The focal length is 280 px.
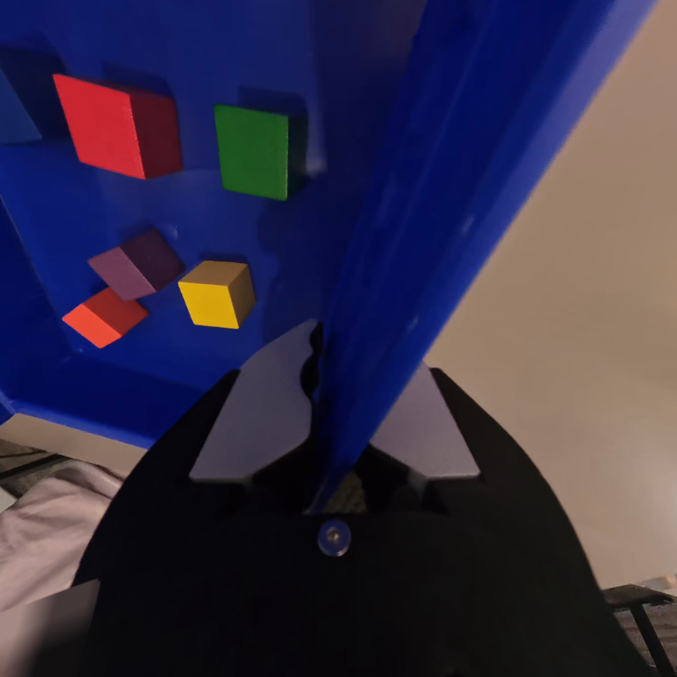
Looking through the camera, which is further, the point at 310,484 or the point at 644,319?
the point at 644,319

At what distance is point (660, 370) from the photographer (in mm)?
152

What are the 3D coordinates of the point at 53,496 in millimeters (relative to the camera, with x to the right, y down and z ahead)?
(-414, 230, 412)

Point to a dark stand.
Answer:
(641,604)

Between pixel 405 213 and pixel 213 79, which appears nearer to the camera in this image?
pixel 405 213

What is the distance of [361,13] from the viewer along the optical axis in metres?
0.090

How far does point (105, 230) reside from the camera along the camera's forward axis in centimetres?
15.6

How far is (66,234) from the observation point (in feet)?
0.531

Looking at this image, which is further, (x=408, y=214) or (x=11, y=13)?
(x=11, y=13)

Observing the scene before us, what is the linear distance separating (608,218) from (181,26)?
174 mm

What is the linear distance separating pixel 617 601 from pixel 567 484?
3417mm

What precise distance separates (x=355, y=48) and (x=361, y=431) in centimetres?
12.2

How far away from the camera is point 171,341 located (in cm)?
19.9

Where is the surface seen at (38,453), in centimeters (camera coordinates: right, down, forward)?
(-198.9, 76.5, 188.7)

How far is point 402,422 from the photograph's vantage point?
0.077m

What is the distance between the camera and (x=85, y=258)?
0.170 m

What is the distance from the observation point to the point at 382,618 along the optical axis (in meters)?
0.041

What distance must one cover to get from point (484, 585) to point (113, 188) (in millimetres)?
200
